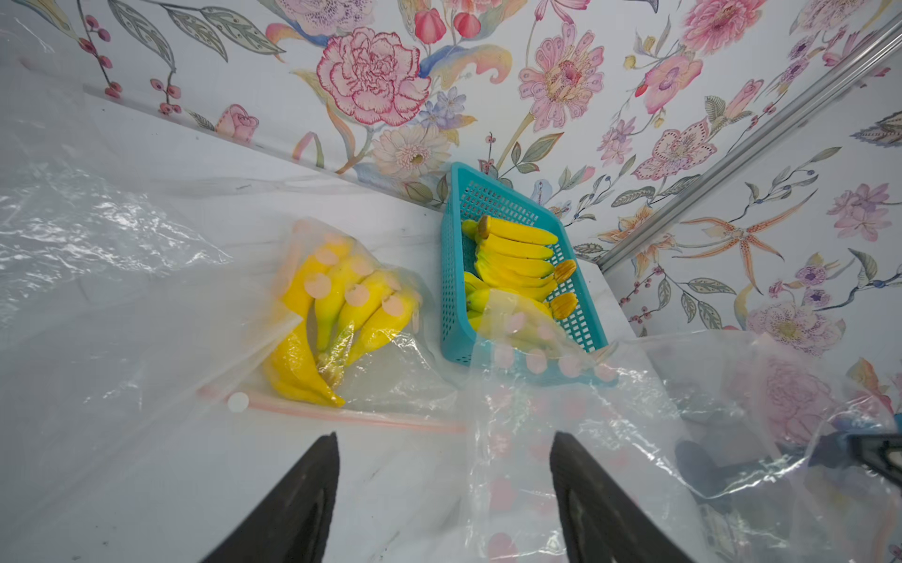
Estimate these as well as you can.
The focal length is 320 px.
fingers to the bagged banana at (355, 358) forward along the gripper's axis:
0.179 m.
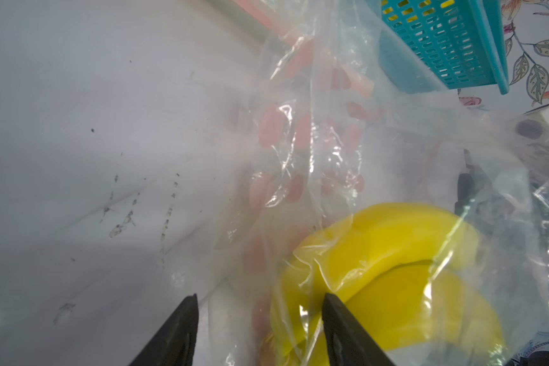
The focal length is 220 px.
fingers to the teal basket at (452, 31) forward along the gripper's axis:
0.184 m.
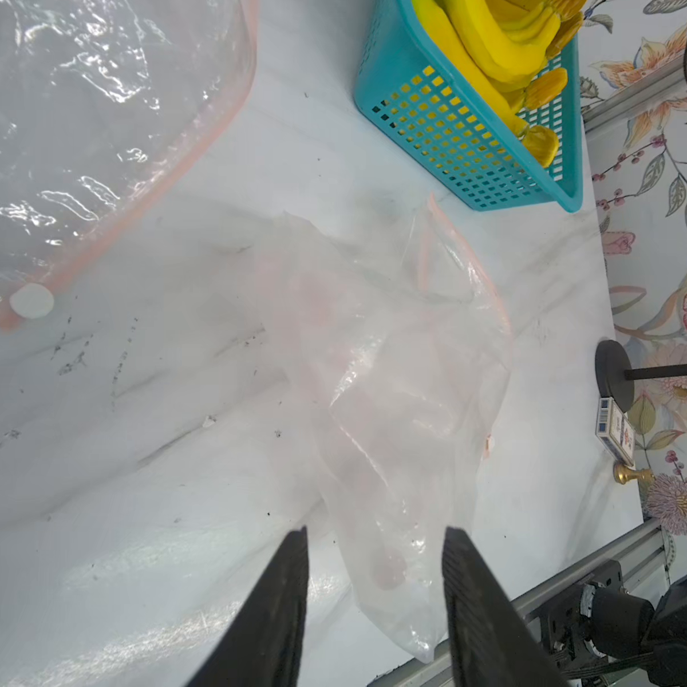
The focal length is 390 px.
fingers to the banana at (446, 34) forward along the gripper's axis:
0.344 m.
